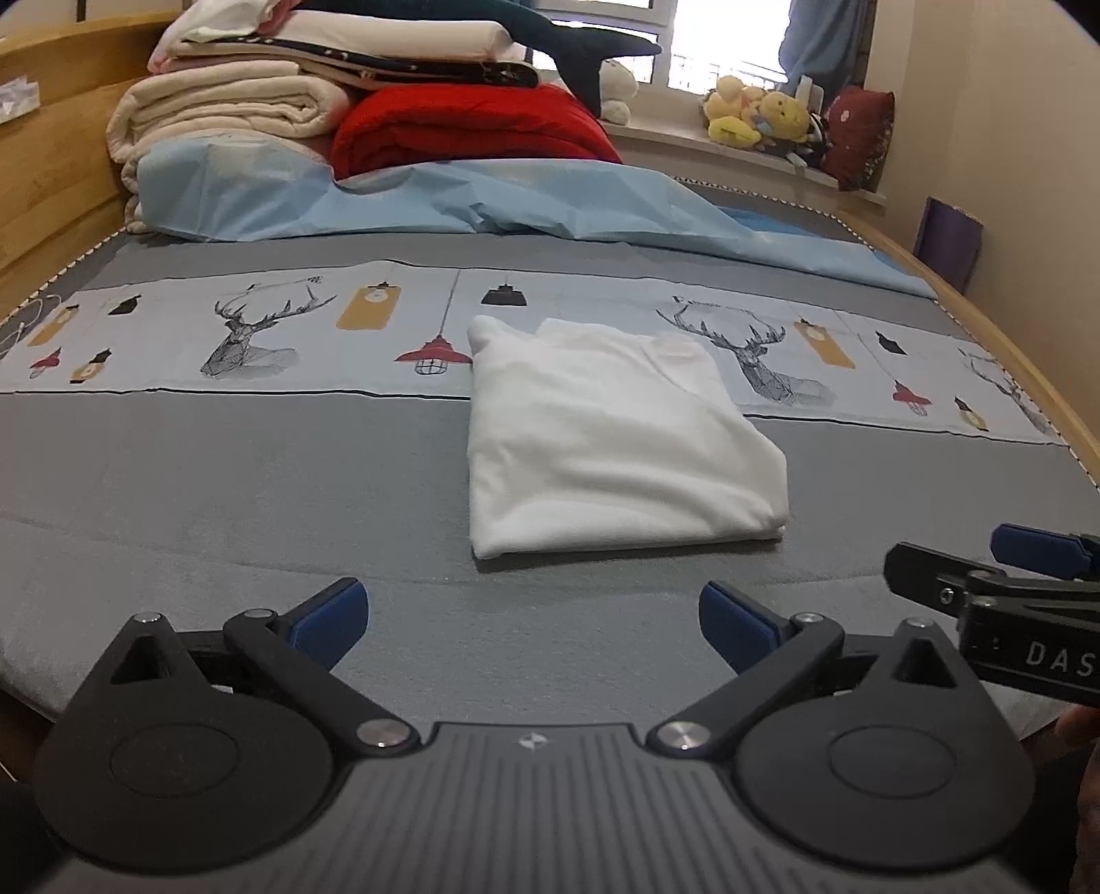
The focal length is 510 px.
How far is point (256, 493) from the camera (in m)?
0.372
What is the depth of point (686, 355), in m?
0.482
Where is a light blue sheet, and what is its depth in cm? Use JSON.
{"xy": [219, 190], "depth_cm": 76.9}
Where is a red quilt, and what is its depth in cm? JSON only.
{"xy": [410, 122], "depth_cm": 79.1}
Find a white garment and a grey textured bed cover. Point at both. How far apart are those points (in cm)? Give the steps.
White garment: at (609, 439), depth ~ 37.9 cm
Grey textured bed cover: at (192, 507), depth ~ 35.3 cm
Offset across the image ~ 34.4 cm
Depth offset = 37.9 - 35.3 = 2.6 cm
Straight-line distance = sqrt(offset across the image**2 + depth offset**2) = sqrt(34.4**2 + 2.6**2) = 34.5 cm
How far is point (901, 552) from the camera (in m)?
0.156
